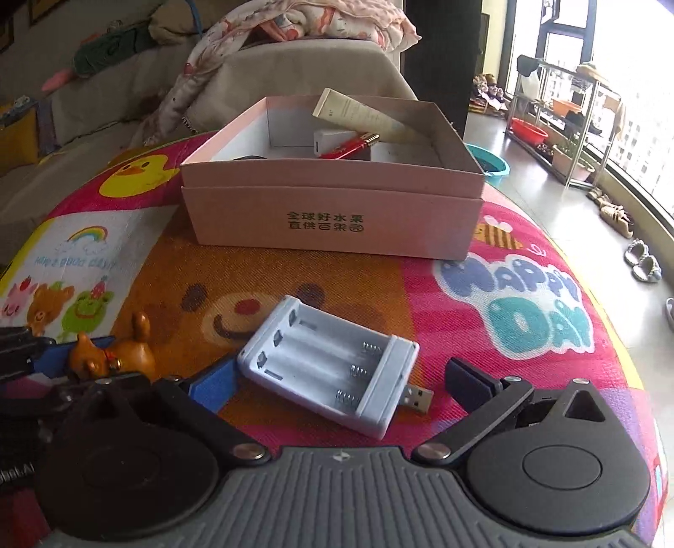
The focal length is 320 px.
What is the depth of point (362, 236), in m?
0.207
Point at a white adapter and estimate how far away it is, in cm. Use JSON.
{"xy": [347, 372], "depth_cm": 13.0}
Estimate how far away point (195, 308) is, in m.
0.184
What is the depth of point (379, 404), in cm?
11.6
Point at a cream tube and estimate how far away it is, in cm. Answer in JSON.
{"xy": [335, 107], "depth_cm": 29.8}
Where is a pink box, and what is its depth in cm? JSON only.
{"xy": [303, 200], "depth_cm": 19.1}
